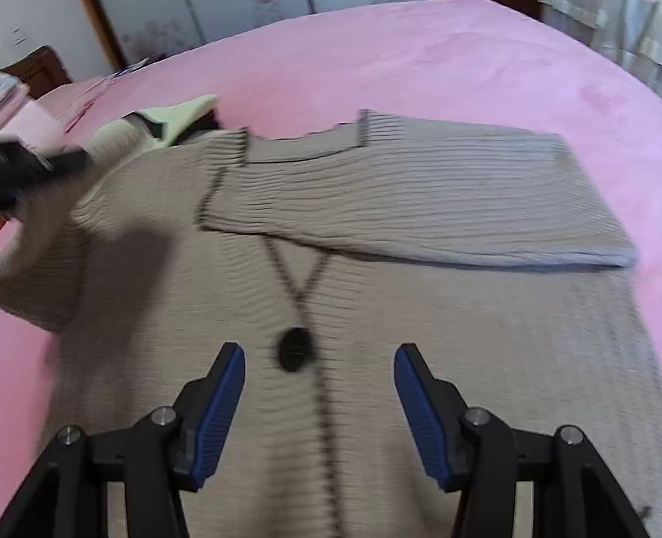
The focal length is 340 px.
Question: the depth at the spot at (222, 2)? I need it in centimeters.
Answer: It's about 146.8 centimeters away.

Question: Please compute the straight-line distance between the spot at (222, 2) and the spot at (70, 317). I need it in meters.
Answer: Roughly 2.047 meters in a straight line.

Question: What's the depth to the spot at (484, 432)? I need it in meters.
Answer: Looks like 0.071 meters.

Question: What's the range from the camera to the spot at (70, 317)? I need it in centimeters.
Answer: Roughly 27.7 centimeters.

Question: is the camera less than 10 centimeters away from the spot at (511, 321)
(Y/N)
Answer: N

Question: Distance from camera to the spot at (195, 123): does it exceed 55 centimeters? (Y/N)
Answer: N

